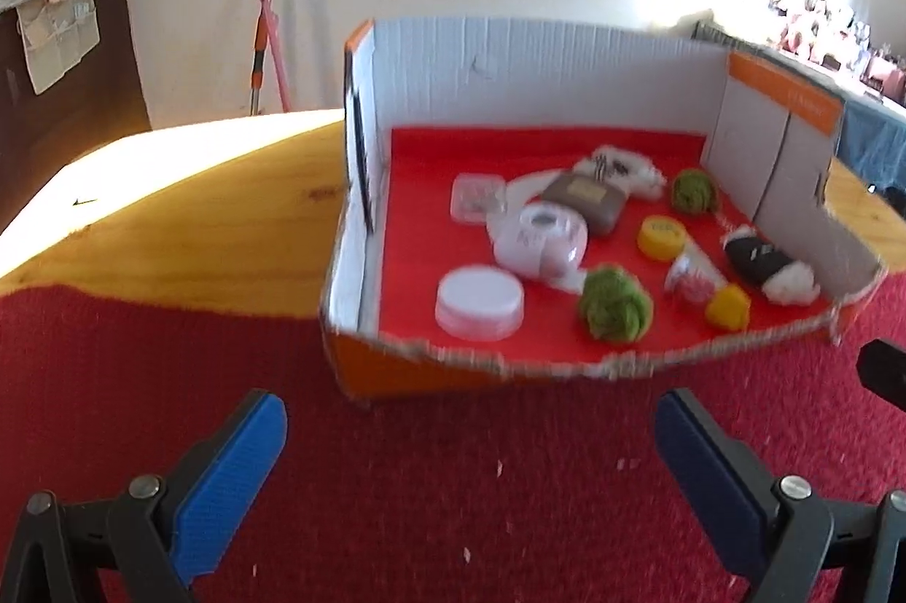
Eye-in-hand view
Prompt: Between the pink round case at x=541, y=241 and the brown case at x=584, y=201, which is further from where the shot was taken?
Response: Comparing the pink round case at x=541, y=241 and the brown case at x=584, y=201, the more distant object is the brown case.

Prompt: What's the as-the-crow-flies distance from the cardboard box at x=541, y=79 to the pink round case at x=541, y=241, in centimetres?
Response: The distance of the cardboard box at x=541, y=79 from the pink round case at x=541, y=241 is about 14.8 centimetres.

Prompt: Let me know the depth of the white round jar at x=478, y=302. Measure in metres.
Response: The distance from the camera to the white round jar at x=478, y=302 is 0.192 metres.

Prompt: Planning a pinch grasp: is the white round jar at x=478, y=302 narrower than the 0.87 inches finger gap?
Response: no

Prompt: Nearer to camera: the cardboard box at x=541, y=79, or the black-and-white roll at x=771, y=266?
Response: Out of the cardboard box at x=541, y=79 and the black-and-white roll at x=771, y=266, closest to the camera is the black-and-white roll.

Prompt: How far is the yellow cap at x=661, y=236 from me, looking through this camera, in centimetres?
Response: The yellow cap at x=661, y=236 appears at a camera distance of 24.5 centimetres.

